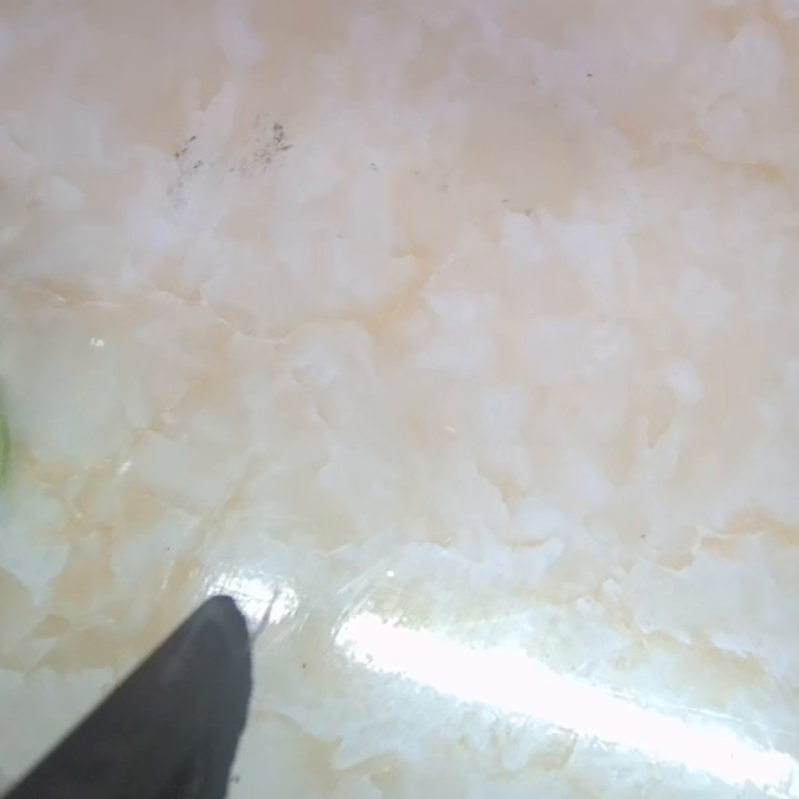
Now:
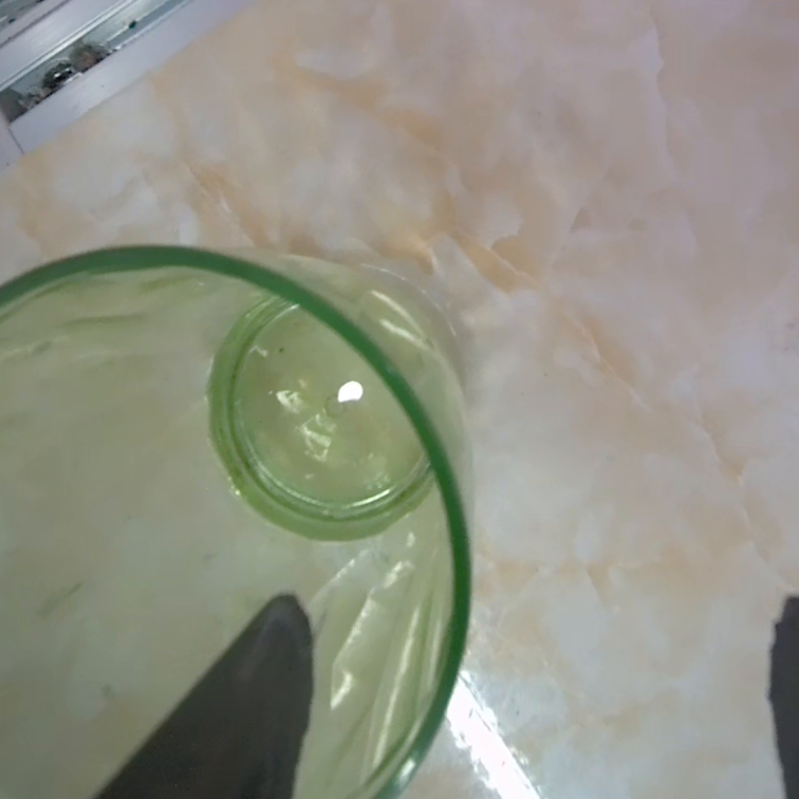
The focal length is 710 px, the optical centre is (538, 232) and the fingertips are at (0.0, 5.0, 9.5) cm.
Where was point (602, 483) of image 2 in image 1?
[122, 370]
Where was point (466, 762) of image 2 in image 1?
[157, 605]
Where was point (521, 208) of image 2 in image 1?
out of view
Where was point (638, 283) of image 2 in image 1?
[58, 238]
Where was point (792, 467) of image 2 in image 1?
[229, 270]
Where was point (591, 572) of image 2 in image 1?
[152, 428]
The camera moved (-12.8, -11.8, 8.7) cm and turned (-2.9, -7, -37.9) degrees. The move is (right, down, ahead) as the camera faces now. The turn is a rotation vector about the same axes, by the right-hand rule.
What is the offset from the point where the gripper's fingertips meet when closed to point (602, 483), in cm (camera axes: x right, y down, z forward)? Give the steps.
In image 1: (122, 370)
Lens distortion: small
Without the rotation = (122, 370) rotated by (2.9, 7, 37.9) degrees = (240, 88)
Disparity in y = 88 − 483 = -395 px
Pixels from centre = 88 − 232 = -144 px
Depth = (focal length × move down − pixels from centre × move ahead) ÷ disparity = (710 × (-11.8) − (-144) × 8.7) ÷ (-395) = (-8378 − (-1252.8)) ÷ (-395) = -7125.2 ÷ (-395) = 18.0 cm
Right of the camera ≈ 1.7 cm
Down from the camera ≈ 6.0 cm
From the fingertips = (right, down, depth) − fingertips = (1.7, 6.0, 18.0) − (0.0, 5.0, 9.5) = (1.7, 1.0, 8.5) cm
Between the fingers? no
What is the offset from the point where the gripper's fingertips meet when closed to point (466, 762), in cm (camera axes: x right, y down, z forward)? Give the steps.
In image 1: (157, 605)
Lens distortion: small
Without the rotation = (157, 605) rotated by (2.9, 7, 37.9) degrees = (140, 281)
Disparity in y = 281 − 762 = -481 px
Pixels from centre = 281 − 232 = 49 px
Depth = (focal length × move down − pixels from centre × move ahead) ÷ disparity = (710 × (-11.8) − 49 × 8.7) ÷ (-481) = (-8378 − 426.3) ÷ (-481) = -8804.3 ÷ (-481) = 18.3 cm
Right of the camera ≈ -1.8 cm
Down from the camera ≈ 12.8 cm
From the fingertips = (right, down, depth) − fingertips = (-1.8, 12.8, 18.3) − (0.0, 5.0, 9.5) = (-1.8, 7.8, 8.8) cm
Between the fingers? no
